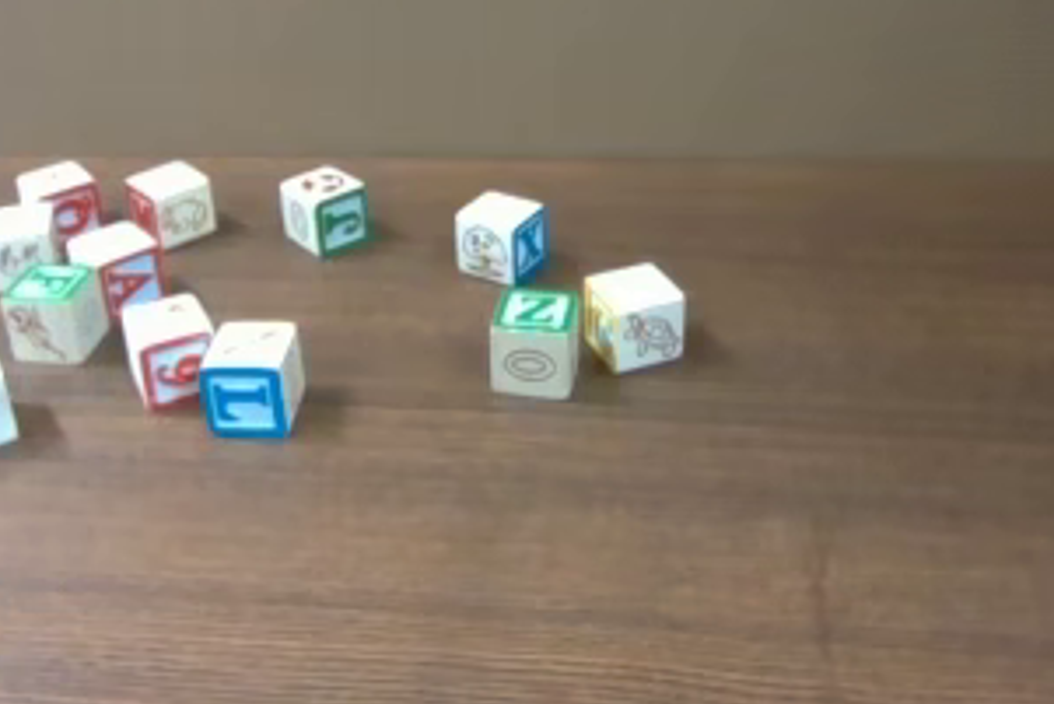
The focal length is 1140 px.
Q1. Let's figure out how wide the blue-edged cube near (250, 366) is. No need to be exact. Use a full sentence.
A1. In reality, the blue-edged cube near (250, 366) is 0.04 meters wide.

